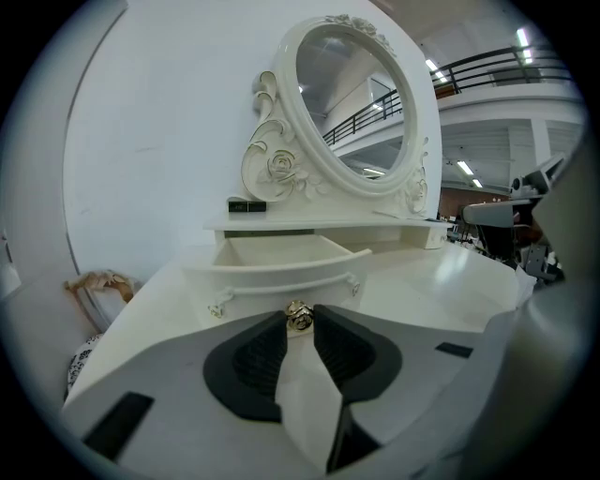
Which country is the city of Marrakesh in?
Morocco
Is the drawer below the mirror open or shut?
The drawer is open.
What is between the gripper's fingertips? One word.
Knob
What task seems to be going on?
Opening or closing a drawer
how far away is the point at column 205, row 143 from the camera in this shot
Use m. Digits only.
0.231
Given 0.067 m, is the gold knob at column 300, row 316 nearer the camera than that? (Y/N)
N
